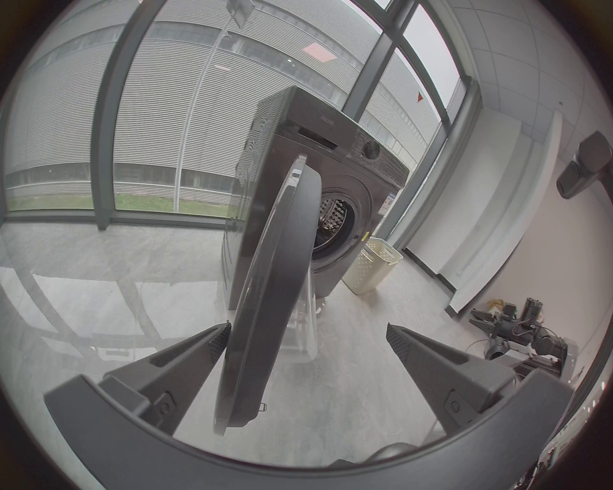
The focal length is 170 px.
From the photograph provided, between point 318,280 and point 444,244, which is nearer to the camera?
point 318,280

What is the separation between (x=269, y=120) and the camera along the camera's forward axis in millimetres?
352

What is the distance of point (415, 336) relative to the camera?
7.0 cm

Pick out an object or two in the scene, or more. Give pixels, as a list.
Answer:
- open door (268,288)

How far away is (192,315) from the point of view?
22.66 inches

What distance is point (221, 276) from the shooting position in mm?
811

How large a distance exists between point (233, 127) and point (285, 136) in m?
0.758

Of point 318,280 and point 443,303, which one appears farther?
point 443,303

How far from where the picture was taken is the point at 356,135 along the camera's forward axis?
402mm

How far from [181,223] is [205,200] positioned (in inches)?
8.95

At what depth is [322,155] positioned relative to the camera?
0.406 m

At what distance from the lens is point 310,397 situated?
49.7cm

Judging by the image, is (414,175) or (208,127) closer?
(208,127)

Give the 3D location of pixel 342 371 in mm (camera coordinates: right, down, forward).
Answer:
(168, 583, 638)

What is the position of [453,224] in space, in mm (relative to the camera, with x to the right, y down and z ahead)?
(2154, -303, 1912)

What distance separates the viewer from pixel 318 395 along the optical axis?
20.28 inches

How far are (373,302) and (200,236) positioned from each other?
130.6cm

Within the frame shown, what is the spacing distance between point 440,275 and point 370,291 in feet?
6.542
